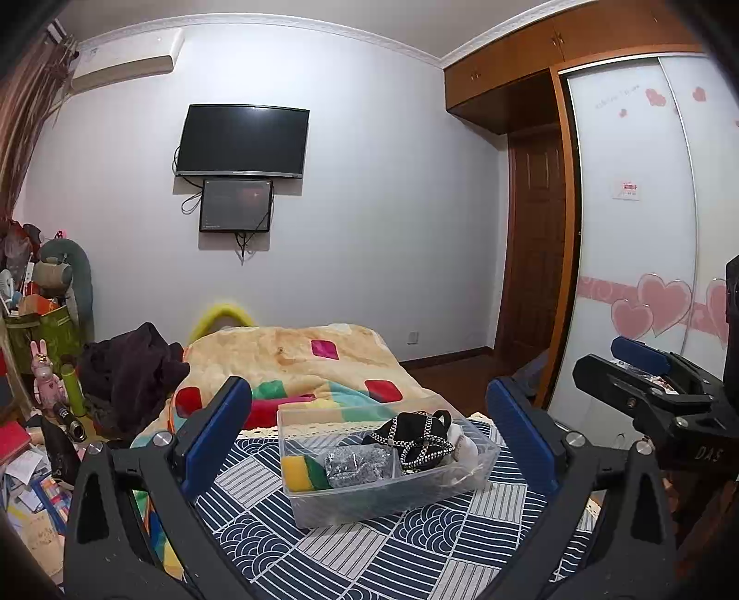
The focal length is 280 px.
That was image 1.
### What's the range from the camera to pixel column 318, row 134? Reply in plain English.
From the lens, pixel column 318, row 134 is about 148 cm away.

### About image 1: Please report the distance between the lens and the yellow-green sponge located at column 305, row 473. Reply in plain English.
The distance from the camera to the yellow-green sponge located at column 305, row 473 is 22 cm.

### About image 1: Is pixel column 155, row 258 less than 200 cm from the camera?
Yes

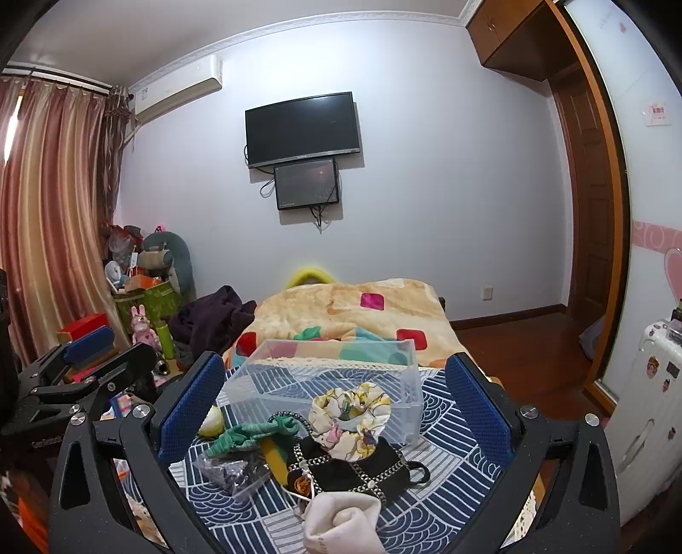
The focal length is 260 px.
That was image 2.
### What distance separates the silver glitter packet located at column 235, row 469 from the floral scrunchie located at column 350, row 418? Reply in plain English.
Measured point to point, the silver glitter packet located at column 235, row 469 and the floral scrunchie located at column 350, row 418 are 14 cm apart.

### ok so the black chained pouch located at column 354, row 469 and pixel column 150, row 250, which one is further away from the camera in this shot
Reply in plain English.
Checking the black chained pouch located at column 354, row 469 against pixel column 150, row 250, the farther from the camera turns out to be pixel column 150, row 250.

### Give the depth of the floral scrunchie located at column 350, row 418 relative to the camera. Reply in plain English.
The floral scrunchie located at column 350, row 418 is at a depth of 25 cm.

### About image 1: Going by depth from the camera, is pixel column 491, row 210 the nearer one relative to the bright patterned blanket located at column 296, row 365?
No

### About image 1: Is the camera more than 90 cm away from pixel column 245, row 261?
Yes

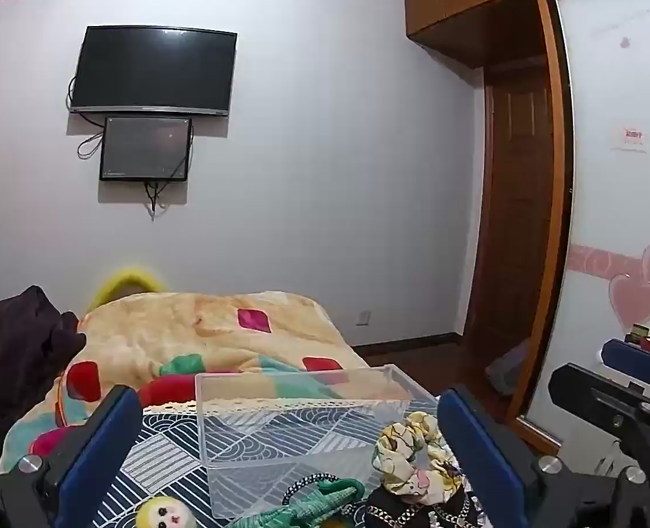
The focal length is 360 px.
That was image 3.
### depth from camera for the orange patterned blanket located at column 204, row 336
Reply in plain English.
The picture puts the orange patterned blanket located at column 204, row 336 at a depth of 77 cm.

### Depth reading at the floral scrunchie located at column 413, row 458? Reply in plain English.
The distance from the camera to the floral scrunchie located at column 413, row 458 is 26 cm.

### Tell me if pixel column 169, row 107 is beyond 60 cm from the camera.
Yes

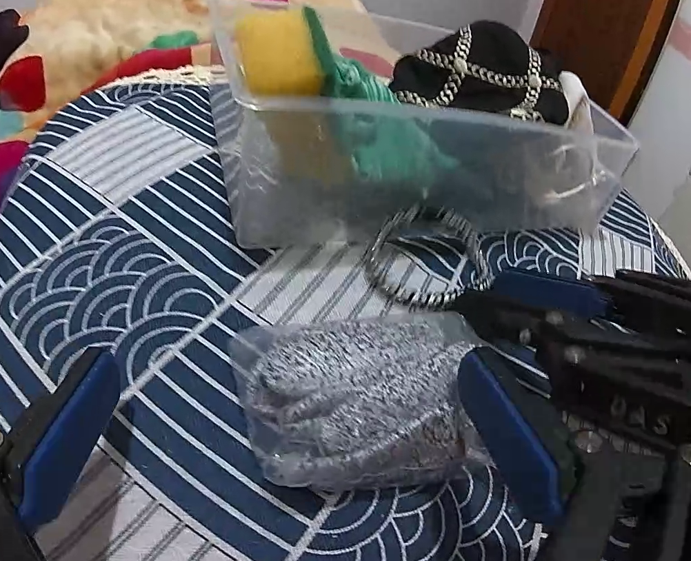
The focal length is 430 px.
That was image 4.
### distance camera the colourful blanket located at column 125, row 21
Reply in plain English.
The camera's distance to the colourful blanket located at column 125, row 21 comes out to 49 cm.

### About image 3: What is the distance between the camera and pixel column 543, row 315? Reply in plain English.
The z-distance from the camera to pixel column 543, row 315 is 122 cm.

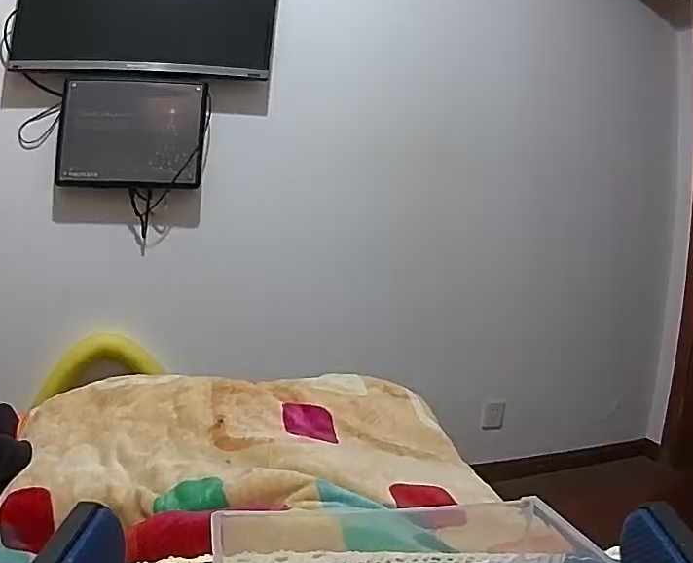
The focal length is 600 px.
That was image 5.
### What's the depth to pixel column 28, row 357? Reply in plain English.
The camera sees pixel column 28, row 357 at a depth of 149 cm.

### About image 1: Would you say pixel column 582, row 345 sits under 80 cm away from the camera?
No

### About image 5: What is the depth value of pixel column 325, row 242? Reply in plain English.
The depth of pixel column 325, row 242 is 174 cm.

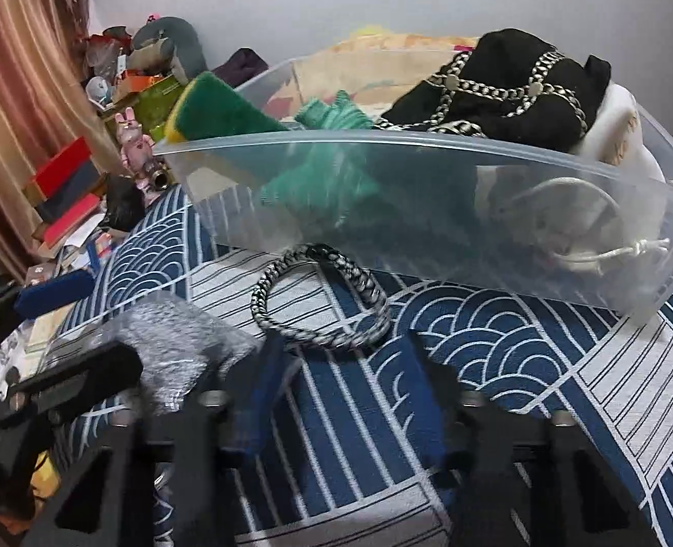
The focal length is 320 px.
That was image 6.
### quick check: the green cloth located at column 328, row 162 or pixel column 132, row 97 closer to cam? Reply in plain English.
Out of the green cloth located at column 328, row 162 and pixel column 132, row 97, closest to the camera is the green cloth located at column 328, row 162.

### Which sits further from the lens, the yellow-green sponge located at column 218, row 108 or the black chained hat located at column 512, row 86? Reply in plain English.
Out of the black chained hat located at column 512, row 86 and the yellow-green sponge located at column 218, row 108, the one further from the camera is the yellow-green sponge.

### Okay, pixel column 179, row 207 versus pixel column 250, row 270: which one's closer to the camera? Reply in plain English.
Between pixel column 179, row 207 and pixel column 250, row 270, the one closer to the camera is pixel column 250, row 270.

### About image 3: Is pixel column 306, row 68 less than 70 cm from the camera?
No

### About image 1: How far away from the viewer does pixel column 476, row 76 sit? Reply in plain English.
The camera sees pixel column 476, row 76 at a depth of 145 cm.

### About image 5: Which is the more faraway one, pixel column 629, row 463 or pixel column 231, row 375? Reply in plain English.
Looking at pixel column 629, row 463 and pixel column 231, row 375, the one further back is pixel column 629, row 463.

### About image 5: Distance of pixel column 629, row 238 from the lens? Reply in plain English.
Pixel column 629, row 238 lies at roughly 214 cm from the camera.

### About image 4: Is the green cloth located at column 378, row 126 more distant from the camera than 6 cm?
Yes

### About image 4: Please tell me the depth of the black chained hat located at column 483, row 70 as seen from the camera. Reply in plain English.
The camera's distance to the black chained hat located at column 483, row 70 comes out to 21 cm.

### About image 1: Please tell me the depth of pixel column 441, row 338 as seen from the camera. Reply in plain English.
The camera is separated from pixel column 441, row 338 by 219 cm.

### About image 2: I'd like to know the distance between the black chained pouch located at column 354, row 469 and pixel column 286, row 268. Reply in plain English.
Straight-line distance, the black chained pouch located at column 354, row 469 to pixel column 286, row 268: 160 cm.

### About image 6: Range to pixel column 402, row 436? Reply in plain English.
Pixel column 402, row 436 lies at roughly 10 cm from the camera.

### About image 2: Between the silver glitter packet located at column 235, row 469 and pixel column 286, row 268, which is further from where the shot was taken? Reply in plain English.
Of the pair pixel column 286, row 268 and the silver glitter packet located at column 235, row 469, the one farther out is pixel column 286, row 268.

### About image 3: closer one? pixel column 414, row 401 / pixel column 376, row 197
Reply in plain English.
Of pixel column 414, row 401 and pixel column 376, row 197, the camera is closer to pixel column 414, row 401.

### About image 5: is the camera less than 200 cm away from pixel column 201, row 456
Yes

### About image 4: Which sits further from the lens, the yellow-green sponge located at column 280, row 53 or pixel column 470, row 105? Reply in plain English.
Of pixel column 470, row 105 and the yellow-green sponge located at column 280, row 53, the one sitting further away is pixel column 470, row 105.

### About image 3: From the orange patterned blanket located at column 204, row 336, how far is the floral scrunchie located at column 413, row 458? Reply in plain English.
The orange patterned blanket located at column 204, row 336 and the floral scrunchie located at column 413, row 458 are 62 cm apart.

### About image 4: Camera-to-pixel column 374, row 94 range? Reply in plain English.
Looking through the camera, pixel column 374, row 94 is about 19 cm away.

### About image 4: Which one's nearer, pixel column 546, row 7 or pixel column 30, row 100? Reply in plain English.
Checking pixel column 546, row 7 against pixel column 30, row 100, the one with less depth is pixel column 30, row 100.

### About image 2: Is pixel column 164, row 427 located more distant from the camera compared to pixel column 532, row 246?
No

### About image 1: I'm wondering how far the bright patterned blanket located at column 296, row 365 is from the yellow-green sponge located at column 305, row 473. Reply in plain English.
Measured point to point, the yellow-green sponge located at column 305, row 473 and the bright patterned blanket located at column 296, row 365 are 56 cm apart.

